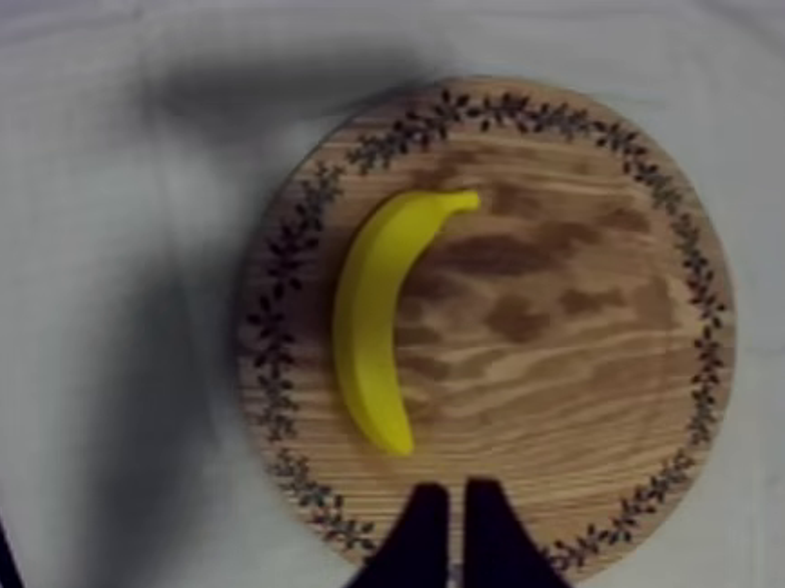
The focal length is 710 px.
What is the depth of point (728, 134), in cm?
43.4
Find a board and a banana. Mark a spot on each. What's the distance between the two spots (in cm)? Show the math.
Board: at (579, 362), depth ≈ 41.2 cm
Banana: at (378, 321), depth ≈ 34.5 cm
Gap across the image ≈ 11.0 cm
Depth gap = 41.2 - 34.5 = 6.7 cm
Straight-line distance = √(gap across the image² + depth gap²) = √(11.0² + 6.7²) = 12.9 cm
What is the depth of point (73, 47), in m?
0.308
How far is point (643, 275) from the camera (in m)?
0.420
